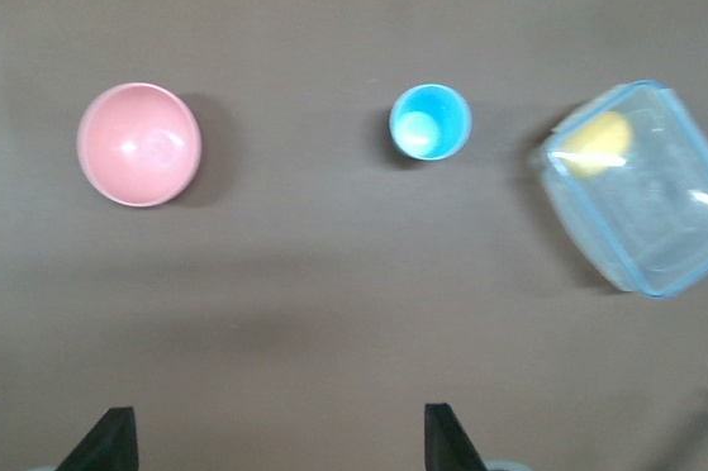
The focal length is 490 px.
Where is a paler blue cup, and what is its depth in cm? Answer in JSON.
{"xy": [431, 117], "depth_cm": 55.8}
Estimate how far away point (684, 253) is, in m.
0.507
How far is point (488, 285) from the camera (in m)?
0.572
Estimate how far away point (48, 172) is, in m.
0.593
